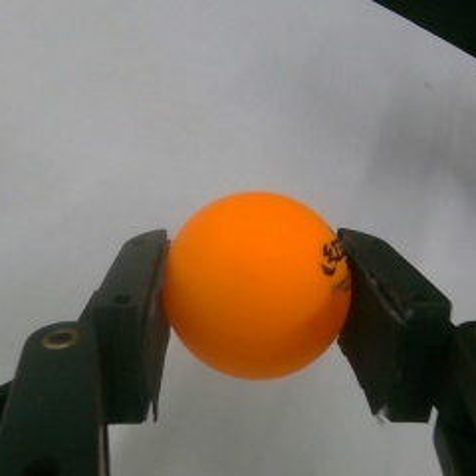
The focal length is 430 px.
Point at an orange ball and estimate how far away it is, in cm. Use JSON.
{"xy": [258, 272], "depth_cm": 6.8}
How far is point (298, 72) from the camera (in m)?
0.29
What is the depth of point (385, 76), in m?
0.32
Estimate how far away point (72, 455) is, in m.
0.05
